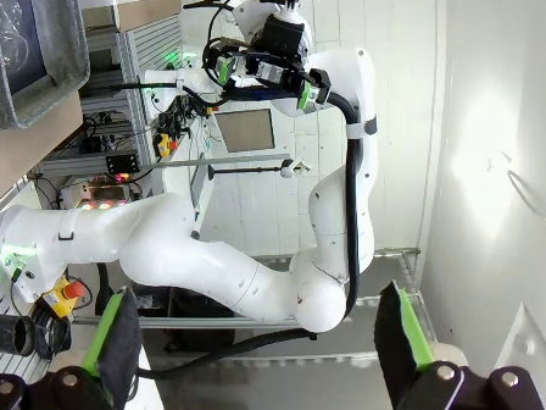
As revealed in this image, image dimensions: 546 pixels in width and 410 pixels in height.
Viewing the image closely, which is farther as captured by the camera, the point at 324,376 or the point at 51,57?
the point at 324,376

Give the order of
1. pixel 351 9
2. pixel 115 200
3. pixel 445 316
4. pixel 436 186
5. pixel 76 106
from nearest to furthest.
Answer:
1. pixel 76 106
2. pixel 115 200
3. pixel 351 9
4. pixel 445 316
5. pixel 436 186

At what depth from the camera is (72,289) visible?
3.116 feet

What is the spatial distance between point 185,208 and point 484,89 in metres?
2.42

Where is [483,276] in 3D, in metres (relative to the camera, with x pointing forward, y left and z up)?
(2.692, -1.398, -0.479)

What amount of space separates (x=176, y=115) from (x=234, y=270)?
1.49 metres

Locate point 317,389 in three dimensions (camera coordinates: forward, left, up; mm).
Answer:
(3047, -343, -1350)

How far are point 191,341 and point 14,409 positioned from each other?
11.147 ft

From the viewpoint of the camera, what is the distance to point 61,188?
2371mm

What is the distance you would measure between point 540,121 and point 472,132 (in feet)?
2.93

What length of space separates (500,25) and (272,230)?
8.488 ft

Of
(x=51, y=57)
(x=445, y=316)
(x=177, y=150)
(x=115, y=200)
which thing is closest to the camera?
(x=51, y=57)

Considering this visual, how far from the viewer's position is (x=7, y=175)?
63.5 centimetres

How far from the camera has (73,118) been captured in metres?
0.87

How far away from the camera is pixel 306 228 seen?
4.03 meters

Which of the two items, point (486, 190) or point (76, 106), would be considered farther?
point (486, 190)

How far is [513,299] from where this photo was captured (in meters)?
2.26

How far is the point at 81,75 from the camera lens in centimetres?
77.3

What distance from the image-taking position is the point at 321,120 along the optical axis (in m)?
3.51

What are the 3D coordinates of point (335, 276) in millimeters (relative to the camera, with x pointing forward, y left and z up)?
(809, -117, -132)

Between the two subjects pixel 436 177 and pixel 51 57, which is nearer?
pixel 51 57

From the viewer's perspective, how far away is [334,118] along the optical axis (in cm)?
350.9

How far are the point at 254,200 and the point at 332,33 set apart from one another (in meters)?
1.57
